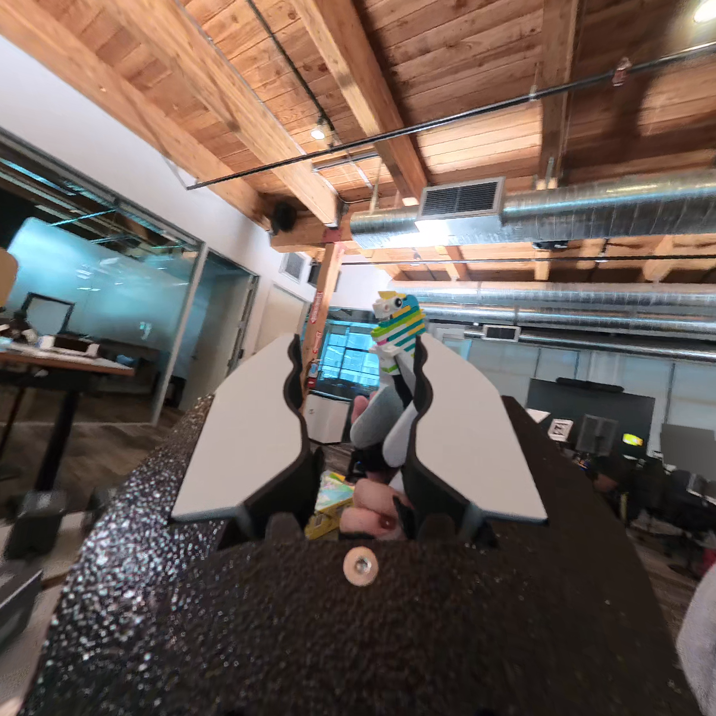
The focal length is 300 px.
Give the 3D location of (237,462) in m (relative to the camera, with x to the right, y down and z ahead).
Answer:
(-0.028, 0.025, 0.071)

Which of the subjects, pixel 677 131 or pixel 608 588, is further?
pixel 677 131

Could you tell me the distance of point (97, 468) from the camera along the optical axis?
226.7cm

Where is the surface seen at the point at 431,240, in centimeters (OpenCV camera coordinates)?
(73.4, -117.3, 299.4)

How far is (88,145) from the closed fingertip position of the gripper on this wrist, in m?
4.255

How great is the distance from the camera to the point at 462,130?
2.672m

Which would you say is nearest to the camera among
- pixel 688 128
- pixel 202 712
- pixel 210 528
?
pixel 202 712

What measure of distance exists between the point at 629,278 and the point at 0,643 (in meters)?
6.170

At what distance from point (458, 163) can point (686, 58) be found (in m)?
1.797

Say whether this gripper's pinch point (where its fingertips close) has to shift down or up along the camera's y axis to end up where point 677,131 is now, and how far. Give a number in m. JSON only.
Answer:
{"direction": "up", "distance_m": 1.719}

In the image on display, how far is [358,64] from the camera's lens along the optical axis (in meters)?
2.092

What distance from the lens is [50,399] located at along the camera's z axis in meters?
2.945

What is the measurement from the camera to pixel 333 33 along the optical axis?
1850mm

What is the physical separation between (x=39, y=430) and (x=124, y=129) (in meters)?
3.058

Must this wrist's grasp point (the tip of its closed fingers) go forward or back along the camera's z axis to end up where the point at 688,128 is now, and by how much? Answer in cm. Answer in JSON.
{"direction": "forward", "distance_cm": 211.0}

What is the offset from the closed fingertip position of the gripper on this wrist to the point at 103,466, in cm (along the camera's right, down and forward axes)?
(-197.5, 85.1, 219.0)

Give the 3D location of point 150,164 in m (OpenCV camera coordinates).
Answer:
(-2.285, -2.129, 3.302)

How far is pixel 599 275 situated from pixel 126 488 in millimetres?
5958

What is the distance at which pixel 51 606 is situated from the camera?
0.342 m

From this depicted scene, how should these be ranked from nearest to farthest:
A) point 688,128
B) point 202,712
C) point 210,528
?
1. point 202,712
2. point 210,528
3. point 688,128

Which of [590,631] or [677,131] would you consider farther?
[677,131]

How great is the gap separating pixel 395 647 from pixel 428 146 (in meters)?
3.640

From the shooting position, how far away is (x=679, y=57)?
56.29 inches

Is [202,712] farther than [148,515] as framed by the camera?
No

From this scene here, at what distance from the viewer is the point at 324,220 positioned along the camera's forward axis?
396.5 cm

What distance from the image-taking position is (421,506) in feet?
0.244

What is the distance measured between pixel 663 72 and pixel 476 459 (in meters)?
3.305
